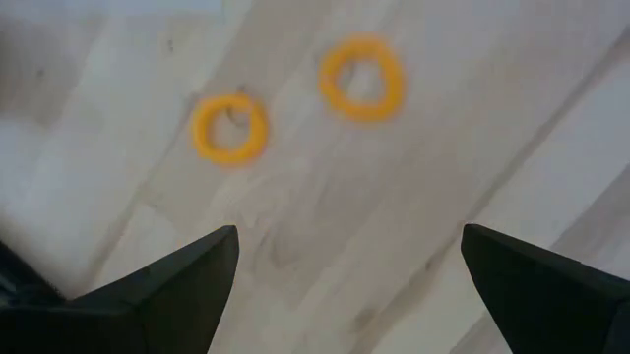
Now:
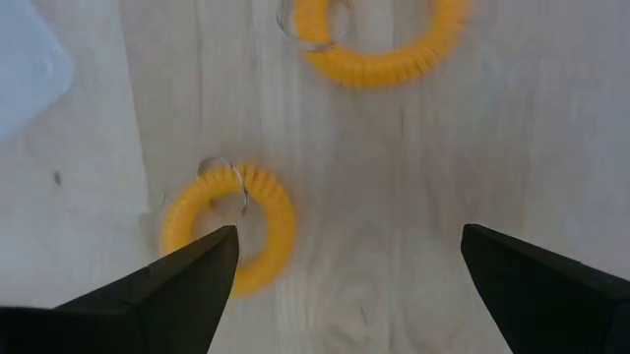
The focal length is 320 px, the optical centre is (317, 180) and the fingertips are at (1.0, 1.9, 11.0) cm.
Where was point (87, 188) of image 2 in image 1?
[180, 60]
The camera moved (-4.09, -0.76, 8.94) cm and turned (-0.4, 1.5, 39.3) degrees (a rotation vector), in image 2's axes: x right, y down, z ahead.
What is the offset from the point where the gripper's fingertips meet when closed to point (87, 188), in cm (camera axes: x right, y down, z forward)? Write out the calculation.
Match in image 1: (180, 60)
Lens distortion: small
With the camera's turn undone = (180, 60) rotated by (0.4, -1.5, -39.3) degrees = (124, 175)
Disparity in x = 124 - 87 = 37 px
Pixels from centre = 124 - 317 = -193 px
Depth = (focal length × move right - pixels from centre × move ahead) / disparity = (320 × (-4.09) - (-193) × 8.94) / 37 = (-1308.8 - (-1725.42)) / 37 = 416.62 / 37 = 11.3 cm
Right of the camera = (x - centre x) × depth / focal length = (87 - 317) × 11.3 / 320 = -8.1 cm
Down from the camera = (y - centre y) × depth / focal length = (188 - 180) × 11.3 / 320 = 0.3 cm
From the fingertips = (right, down, depth) - fingertips = (-8.1, 0.3, 11.3) - (1.0, 1.9, 11.0) = (-9.1, -1.6, 0.3) cm
Between the fingers? no
